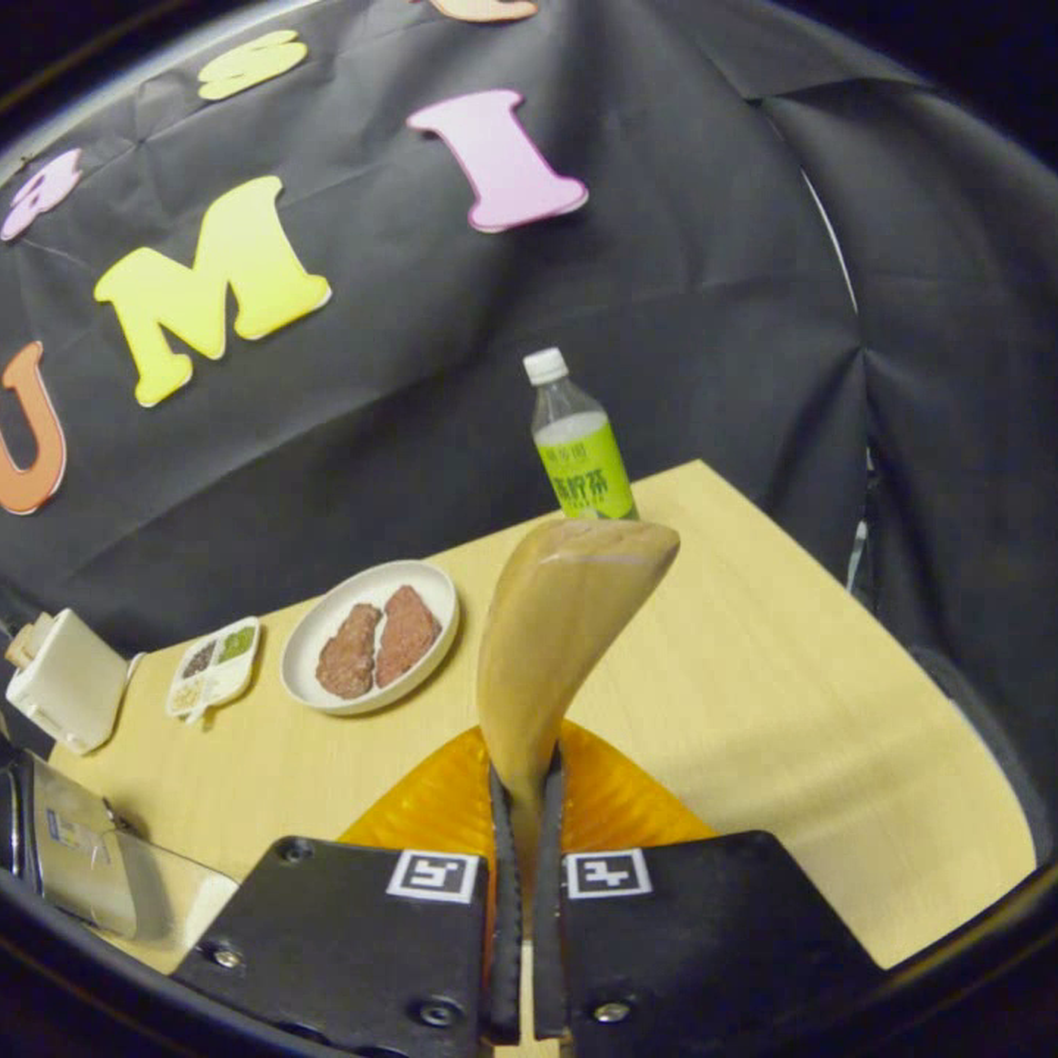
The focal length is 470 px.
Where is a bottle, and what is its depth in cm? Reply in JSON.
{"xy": [579, 441], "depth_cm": 32.6}
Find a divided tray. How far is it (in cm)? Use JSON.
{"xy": [215, 670], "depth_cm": 45.8}
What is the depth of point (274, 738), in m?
0.358
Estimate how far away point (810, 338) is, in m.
0.553
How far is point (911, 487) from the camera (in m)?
0.578
